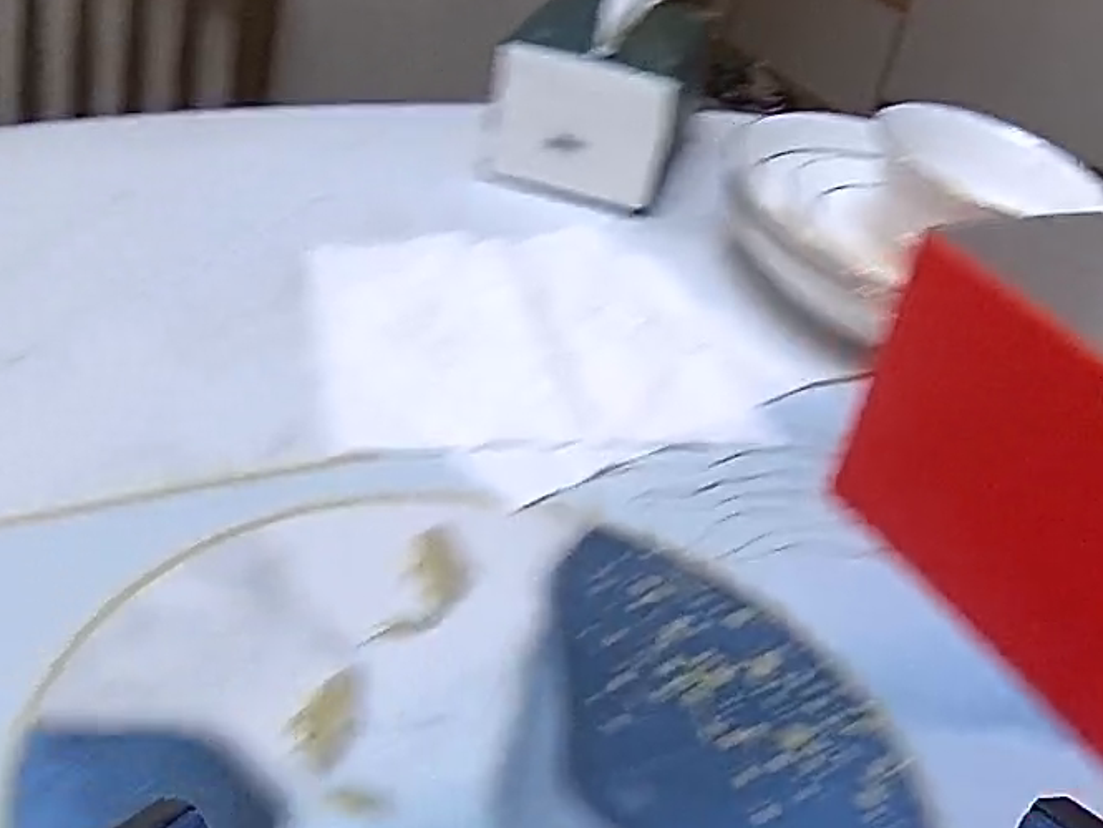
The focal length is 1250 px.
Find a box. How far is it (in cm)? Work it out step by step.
Location: (578, 123)
Opposite edges: (497, 70), (689, 115)
Size in pixels = √((689 - 497)² + (115 - 70)²) = 197 px
Actual size ≈ 9.5 cm
Distance = focal length × actual size / size in pixels = 1250 × 9.5 / 197 = 60.3 cm
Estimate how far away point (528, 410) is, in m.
0.45
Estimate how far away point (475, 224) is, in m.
0.56
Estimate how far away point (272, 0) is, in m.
1.07
